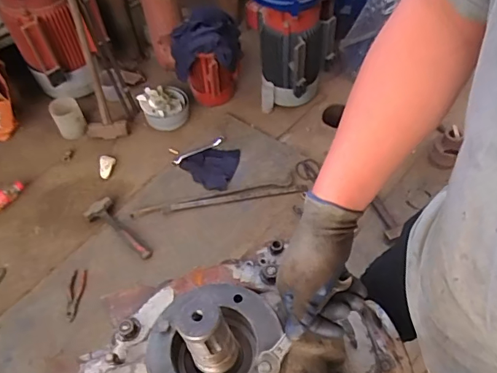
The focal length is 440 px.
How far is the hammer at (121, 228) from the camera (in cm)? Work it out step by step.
Edge pixels: (86, 209), (152, 255)
True size across the line of sight ≈ 28.7 cm
Apparent size = sqrt((152 - 86)^2 + (255 - 209)^2) = 80 px
Depth = focal length * true size / apparent size = 440 * 28.7 / 80 = 157.8 cm
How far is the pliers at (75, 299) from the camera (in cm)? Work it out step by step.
Edge pixels: (85, 269), (68, 321)
True size across the line of sight ≈ 18.2 cm
Apparent size = sqrt((85 - 68)^2 + (321 - 269)^2) = 55 px
Depth = focal length * true size / apparent size = 440 * 18.2 / 55 = 145.6 cm
